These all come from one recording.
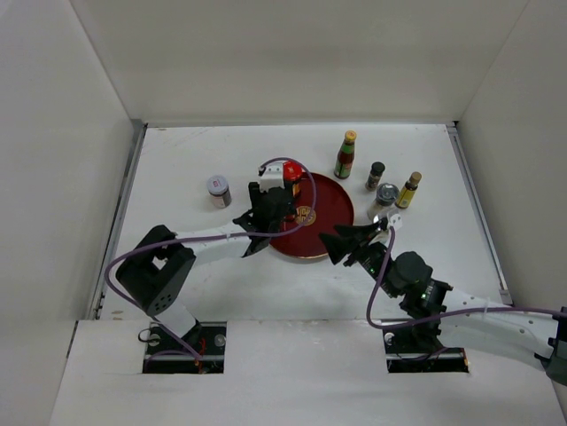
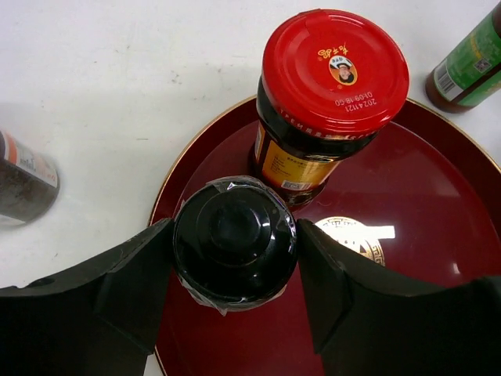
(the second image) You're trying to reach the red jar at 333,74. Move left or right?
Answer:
right
